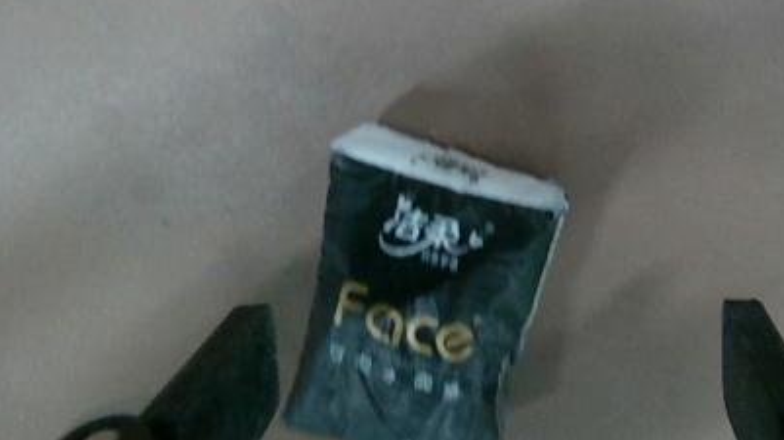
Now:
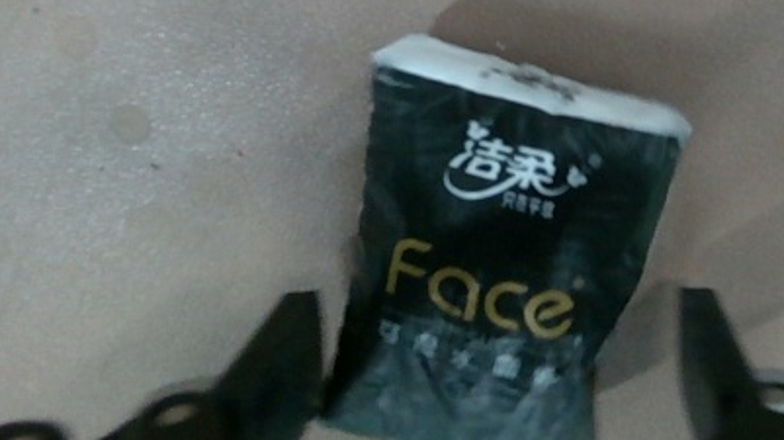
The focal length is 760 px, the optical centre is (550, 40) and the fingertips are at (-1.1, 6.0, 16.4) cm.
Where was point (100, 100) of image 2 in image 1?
[124, 170]
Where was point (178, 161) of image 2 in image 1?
[184, 216]
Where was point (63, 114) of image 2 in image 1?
[94, 180]
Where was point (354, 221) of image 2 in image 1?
[315, 268]
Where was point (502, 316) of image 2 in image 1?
[419, 343]
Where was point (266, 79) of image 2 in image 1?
[254, 155]
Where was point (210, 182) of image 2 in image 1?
[208, 234]
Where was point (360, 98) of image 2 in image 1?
[325, 171]
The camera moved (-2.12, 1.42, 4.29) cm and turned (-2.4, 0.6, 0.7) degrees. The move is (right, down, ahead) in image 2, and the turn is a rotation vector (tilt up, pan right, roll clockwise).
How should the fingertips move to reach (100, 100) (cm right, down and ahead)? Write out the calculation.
Same point in image 1: (124, 170)
Lens distortion: small
Corrected for the turn = (124, 170) rotated by (2.4, -0.6, -0.7) degrees = (118, 143)
Disparity in y = 143 - 100 = 43 px
Pixels from centre = 143 - 40 = 103 px
Depth = (focal length * move down - pixels from centre * move ahead) / disparity = (760 * 1.42 - 103 * 4.29) / 43 = (1079.2 - 441.87) / 43 = 637.33 / 43 = 14.8 cm
Right of the camera = (x - centre x) * depth / focal length = (100 - 550) * 14.8 / 760 = -8.8 cm
Down from the camera = (y - centre y) * depth / focal length = (100 - 40) * 14.8 / 760 = 1.2 cm
From the fingertips = (right, down, depth) - fingertips = (-8.8, 1.2, 14.8) - (-1.1, 6.0, 16.4) = (-7.7, -4.8, -1.6) cm
Would the fingertips close on that exact spot? no
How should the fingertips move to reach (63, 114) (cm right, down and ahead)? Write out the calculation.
Same point in image 1: (94, 180)
Lens distortion: small
Corrected for the turn = (94, 180) rotated by (2.4, -0.6, -0.7) degrees = (88, 154)
Disparity in y = 154 - 114 = 40 px
Pixels from centre = 154 - 40 = 114 px
Depth = (focal length * move down - pixels from centre * move ahead) / disparity = (760 * 1.42 - 114 * 4.29) / 40 = (1079.2 - 489.06) / 40 = 590.14 / 40 = 14.8 cm
Right of the camera = (x - centre x) * depth / focal length = (63 - 550) * 14.8 / 760 = -9.5 cm
Down from the camera = (y - centre y) * depth / focal length = (114 - 40) * 14.8 / 760 = 1.4 cm
From the fingertips = (right, down, depth) - fingertips = (-9.5, 1.4, 14.8) - (-1.1, 6.0, 16.4) = (-8.4, -4.6, -1.6) cm
Would the fingertips close on that exact spot? no
